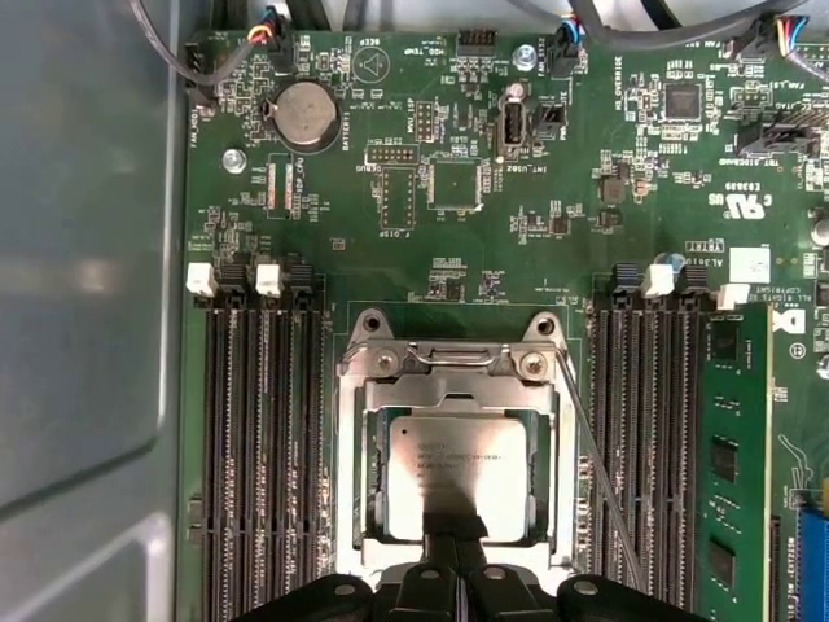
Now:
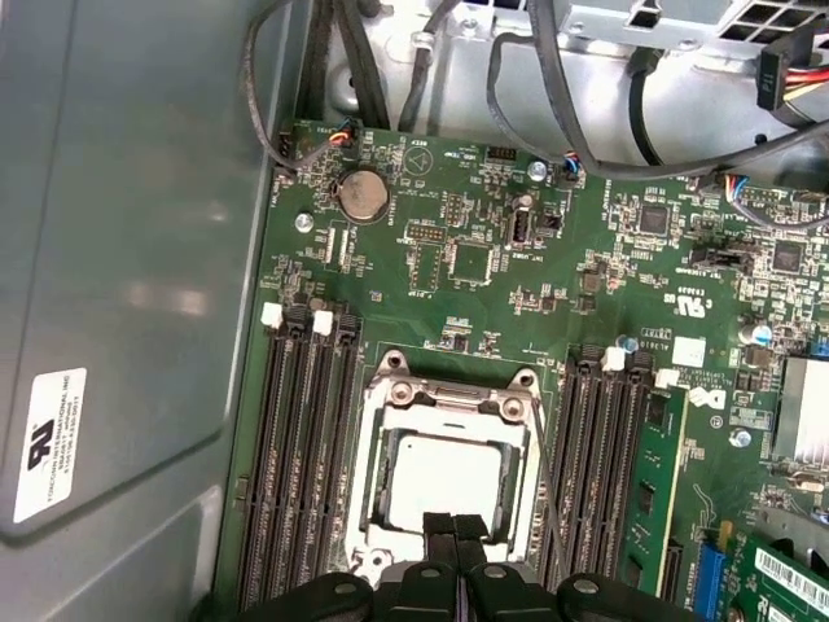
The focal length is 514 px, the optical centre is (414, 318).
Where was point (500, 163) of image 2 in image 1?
[476, 54]
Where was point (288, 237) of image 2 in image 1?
[216, 183]
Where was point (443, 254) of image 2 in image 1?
[418, 179]
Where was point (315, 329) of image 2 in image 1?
[260, 291]
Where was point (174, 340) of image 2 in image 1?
[35, 310]
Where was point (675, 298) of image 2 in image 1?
[723, 198]
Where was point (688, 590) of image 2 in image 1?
[790, 573]
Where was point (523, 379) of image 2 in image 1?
[541, 325]
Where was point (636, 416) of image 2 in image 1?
[694, 355]
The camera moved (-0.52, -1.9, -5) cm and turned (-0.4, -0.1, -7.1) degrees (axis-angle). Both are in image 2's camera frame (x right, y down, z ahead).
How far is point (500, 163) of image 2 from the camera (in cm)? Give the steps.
Match in image 1: (476, 54)
Lens distortion: small
With the camera's turn undone = (476, 54) rotated by (0.4, 0.1, 7.1) degrees = (510, 59)
Shift in y = 59 - 163 = -104 px
Pixels from centre = 59 - 318 = -259 px
Depth = (focal length * move down - pixels from centre * move ahead) / shift = (514 * (-1.9) - (-259) * (-5)) / (-104) = (-976.6 - 1295) / (-104) = -2271.6 / (-104) = 21.8 cm
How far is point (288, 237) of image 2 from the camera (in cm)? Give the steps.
Match in image 1: (216, 183)
Lens distortion: small
With the camera's turn undone = (216, 183) rotated by (0.4, 0.1, 7.1) degrees = (235, 156)
Shift in y = 156 - 237 = -81 px
Pixels from centre = 156 - 318 = -162 px
Depth = (focal length * move down - pixels from centre * move ahead) / shift = (514 * (-1.9) - (-162) * (-5)) / (-81) = (-976.6 - 810) / (-81) = -1786.6 / (-81) = 22.1 cm
